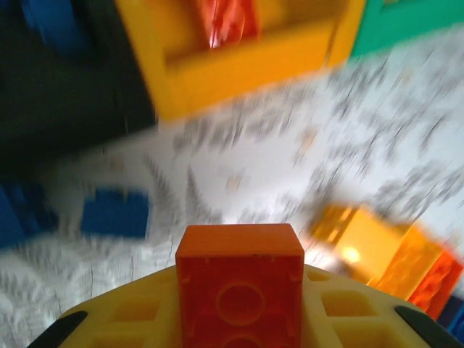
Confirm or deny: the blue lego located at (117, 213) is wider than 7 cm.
no
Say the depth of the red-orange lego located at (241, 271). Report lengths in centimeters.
Looks like 6.5 cm.
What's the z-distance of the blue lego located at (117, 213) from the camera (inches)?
Roughly 5.6 in from the viewpoint.
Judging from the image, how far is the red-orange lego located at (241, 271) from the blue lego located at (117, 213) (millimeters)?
Approximately 99 mm.
